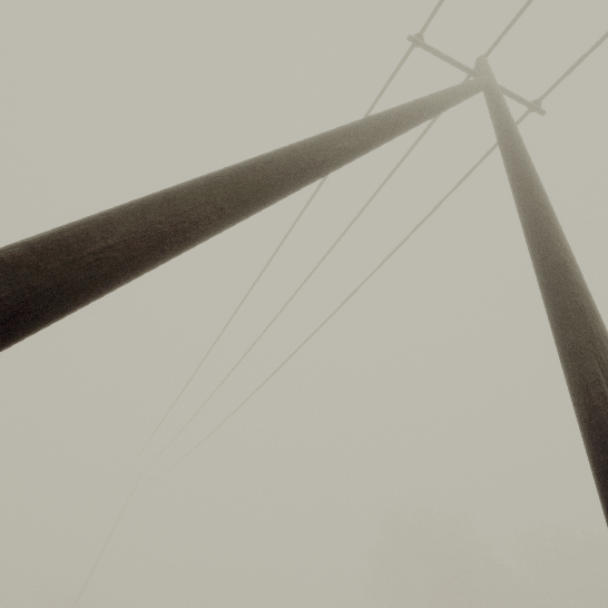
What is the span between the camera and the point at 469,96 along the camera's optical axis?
470 cm

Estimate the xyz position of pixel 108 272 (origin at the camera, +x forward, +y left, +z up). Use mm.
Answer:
(1160, 623, 104)

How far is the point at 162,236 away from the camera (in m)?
1.29

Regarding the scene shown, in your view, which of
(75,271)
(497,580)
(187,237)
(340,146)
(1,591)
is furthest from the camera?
(1,591)

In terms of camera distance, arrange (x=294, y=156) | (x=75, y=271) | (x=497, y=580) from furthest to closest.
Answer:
(x=497, y=580)
(x=294, y=156)
(x=75, y=271)

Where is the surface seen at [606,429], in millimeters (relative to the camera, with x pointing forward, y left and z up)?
(1513, -1325, -545)

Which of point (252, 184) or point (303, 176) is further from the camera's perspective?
point (303, 176)

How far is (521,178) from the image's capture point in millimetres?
3196

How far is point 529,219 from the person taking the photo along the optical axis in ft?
9.08

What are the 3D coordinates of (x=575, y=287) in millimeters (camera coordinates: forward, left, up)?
(2105, -1640, 103)

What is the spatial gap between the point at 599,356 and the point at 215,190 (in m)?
2.01

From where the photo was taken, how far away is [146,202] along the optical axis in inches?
51.6

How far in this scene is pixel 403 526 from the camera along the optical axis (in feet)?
114

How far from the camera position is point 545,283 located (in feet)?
7.48

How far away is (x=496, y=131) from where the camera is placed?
168 inches

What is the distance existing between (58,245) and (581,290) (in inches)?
102

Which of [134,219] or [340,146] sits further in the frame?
[340,146]

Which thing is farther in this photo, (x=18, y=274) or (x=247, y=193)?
(x=247, y=193)

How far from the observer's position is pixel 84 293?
1119 millimetres
